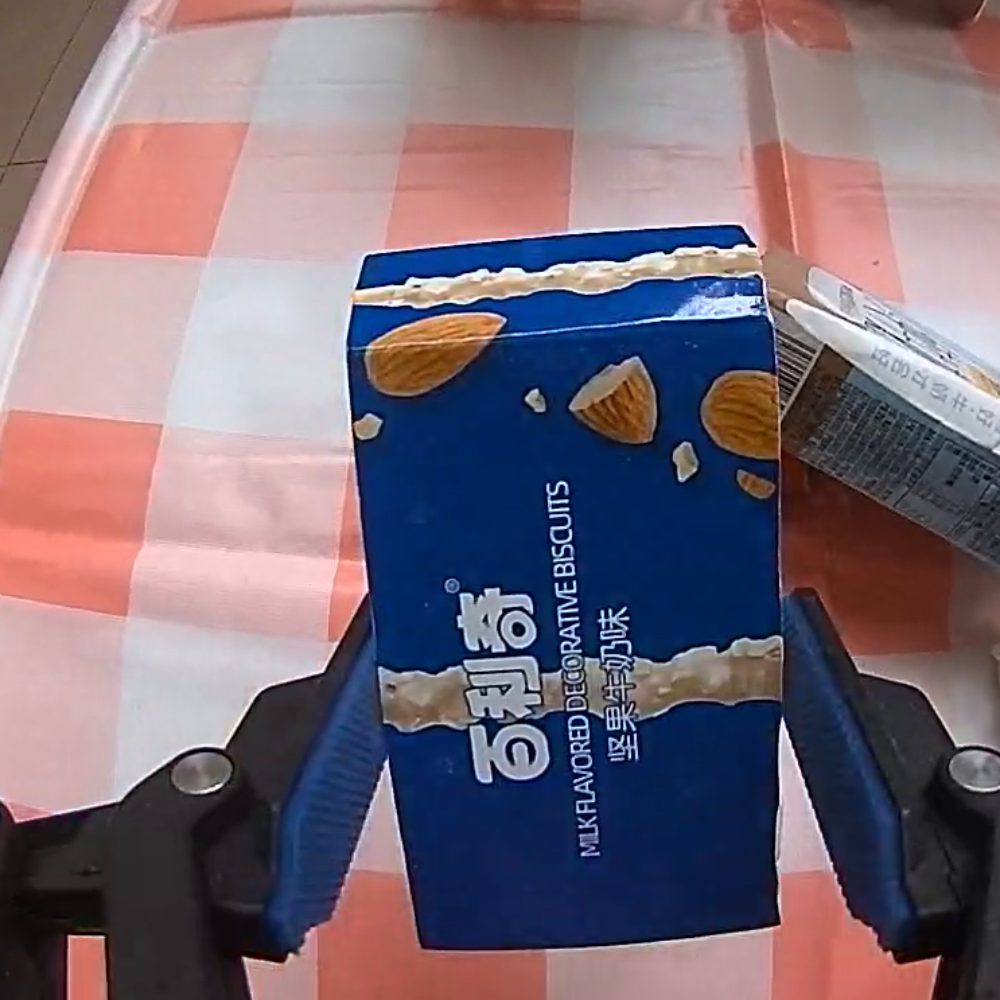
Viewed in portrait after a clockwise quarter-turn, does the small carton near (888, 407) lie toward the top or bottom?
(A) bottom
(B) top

A

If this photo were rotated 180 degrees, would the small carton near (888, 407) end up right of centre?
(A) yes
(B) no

B

